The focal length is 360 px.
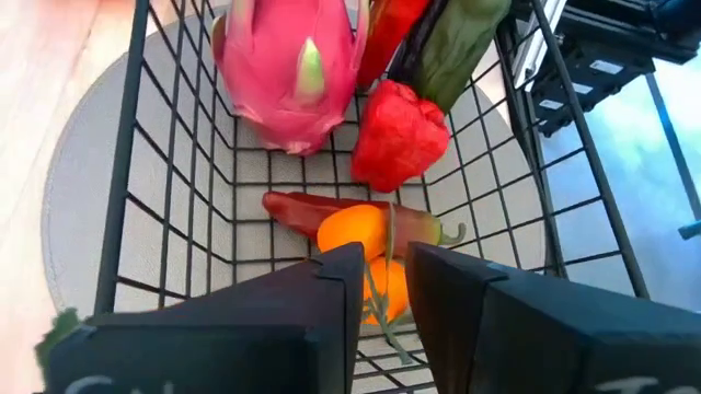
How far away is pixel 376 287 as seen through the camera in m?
0.210

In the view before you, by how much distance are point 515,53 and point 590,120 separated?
1.312 meters

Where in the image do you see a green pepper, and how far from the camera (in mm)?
(455, 44), 242 mm

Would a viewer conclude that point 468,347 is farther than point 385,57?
No

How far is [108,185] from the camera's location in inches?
9.27

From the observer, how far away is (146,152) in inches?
9.88

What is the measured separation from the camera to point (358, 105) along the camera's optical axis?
312 mm

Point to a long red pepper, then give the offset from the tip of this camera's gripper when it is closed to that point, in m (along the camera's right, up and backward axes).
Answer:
[301,208], offset (-0.044, 0.014, -0.123)

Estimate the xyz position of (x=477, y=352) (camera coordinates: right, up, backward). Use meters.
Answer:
(0.020, -0.025, -0.058)

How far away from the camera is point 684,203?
1.396m

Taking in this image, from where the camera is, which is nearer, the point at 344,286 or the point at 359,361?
the point at 344,286

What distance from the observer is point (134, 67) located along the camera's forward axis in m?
0.134

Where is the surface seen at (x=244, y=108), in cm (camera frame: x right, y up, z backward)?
(-7.1, 6.0, -22.9)

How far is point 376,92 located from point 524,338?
220 millimetres

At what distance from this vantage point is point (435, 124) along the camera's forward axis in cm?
24.9

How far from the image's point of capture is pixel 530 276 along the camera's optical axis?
6.5 centimetres

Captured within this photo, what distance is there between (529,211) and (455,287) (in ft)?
0.934

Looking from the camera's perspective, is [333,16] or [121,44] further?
[121,44]

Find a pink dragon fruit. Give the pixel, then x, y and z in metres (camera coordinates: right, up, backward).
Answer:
[291,66], at (-0.036, 0.079, -0.207)

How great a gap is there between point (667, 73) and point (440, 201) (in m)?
2.118
